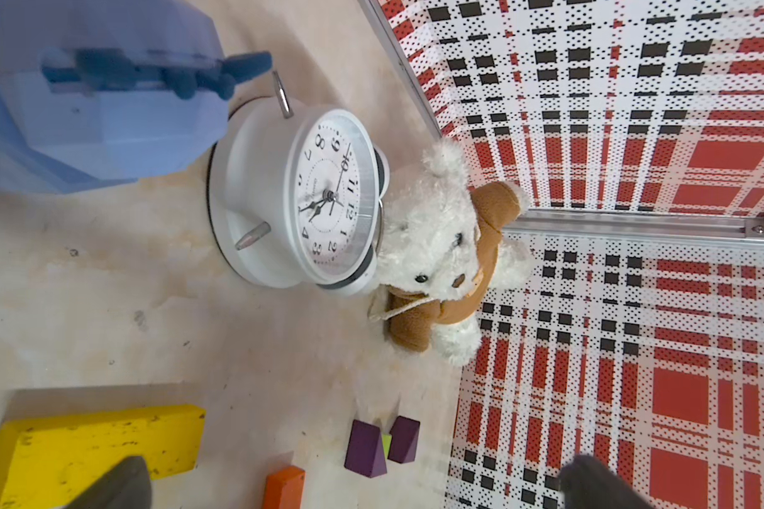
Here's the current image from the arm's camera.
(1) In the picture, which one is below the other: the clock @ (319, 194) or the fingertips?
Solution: The fingertips
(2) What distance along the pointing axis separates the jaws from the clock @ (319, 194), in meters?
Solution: 0.181 m
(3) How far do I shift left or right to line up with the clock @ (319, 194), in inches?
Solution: Left: 0.8 in
